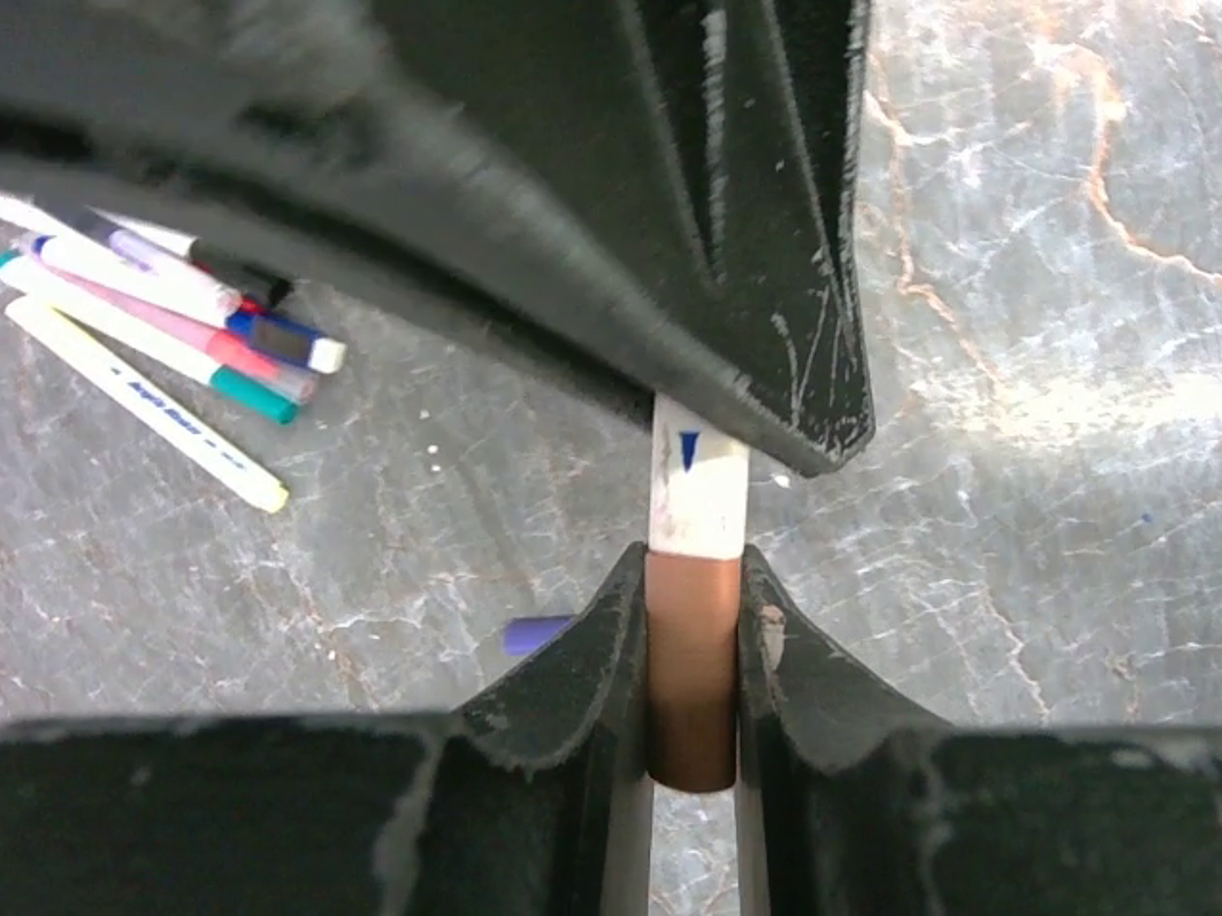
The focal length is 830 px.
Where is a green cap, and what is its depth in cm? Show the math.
Pixel: (234, 385)
Endpoints: (214, 375), (294, 417)
Apparent size = sqrt((294 - 214)**2 + (417 - 375)**2) = 90 px
Real size ~ 3.3 cm
Distance from the camera = focal length * real size / apparent size = 830 * 3.3 / 90 = 30.4 cm
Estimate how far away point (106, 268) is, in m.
0.294
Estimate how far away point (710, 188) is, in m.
0.079
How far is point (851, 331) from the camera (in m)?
0.106
